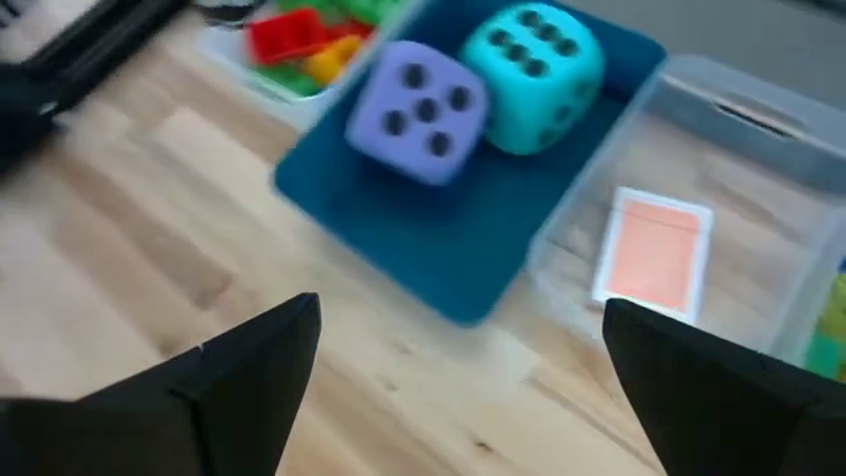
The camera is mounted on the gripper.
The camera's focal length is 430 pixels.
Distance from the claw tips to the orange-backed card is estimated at 9.3 inches.
